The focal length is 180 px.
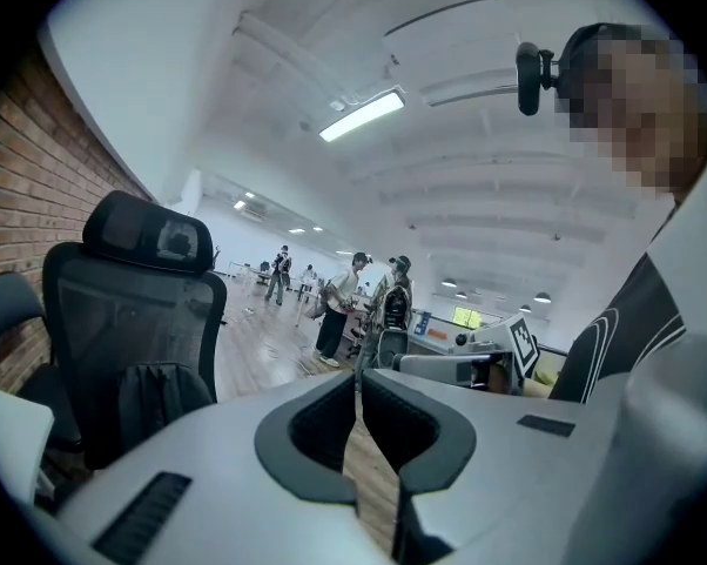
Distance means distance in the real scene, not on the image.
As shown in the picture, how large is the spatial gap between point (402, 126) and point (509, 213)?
2776 millimetres

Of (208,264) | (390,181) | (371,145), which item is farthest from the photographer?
(390,181)

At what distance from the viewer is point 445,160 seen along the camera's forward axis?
7.309ft

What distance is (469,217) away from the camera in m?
3.456

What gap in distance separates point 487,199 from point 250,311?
511.8 cm

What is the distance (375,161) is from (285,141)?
5.125 feet

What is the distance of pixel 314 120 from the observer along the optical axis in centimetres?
173.7

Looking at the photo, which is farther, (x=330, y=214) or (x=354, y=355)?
(x=330, y=214)

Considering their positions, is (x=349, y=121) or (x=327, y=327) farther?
(x=327, y=327)

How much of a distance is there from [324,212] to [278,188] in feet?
3.379

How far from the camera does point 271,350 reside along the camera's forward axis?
2100 millimetres

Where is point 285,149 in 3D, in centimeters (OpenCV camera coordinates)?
(-112.7, -222.4, 245.7)

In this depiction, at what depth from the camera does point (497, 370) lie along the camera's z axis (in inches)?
6.24

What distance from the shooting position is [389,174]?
9.942 feet

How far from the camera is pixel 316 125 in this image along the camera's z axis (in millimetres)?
1804

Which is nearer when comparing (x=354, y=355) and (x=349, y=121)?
(x=349, y=121)

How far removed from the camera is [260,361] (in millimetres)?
1783

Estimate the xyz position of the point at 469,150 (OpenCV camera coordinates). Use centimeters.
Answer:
(161.2, -184.4, 187.8)

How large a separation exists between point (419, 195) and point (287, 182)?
8.756 feet

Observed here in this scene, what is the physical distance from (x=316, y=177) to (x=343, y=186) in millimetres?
674

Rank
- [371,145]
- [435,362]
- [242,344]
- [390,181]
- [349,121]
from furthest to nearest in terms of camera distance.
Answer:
[390,181] > [371,145] > [242,344] > [349,121] > [435,362]

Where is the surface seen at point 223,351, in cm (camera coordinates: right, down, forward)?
(-147.4, 78.7, 167.5)

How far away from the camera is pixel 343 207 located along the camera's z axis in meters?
3.648
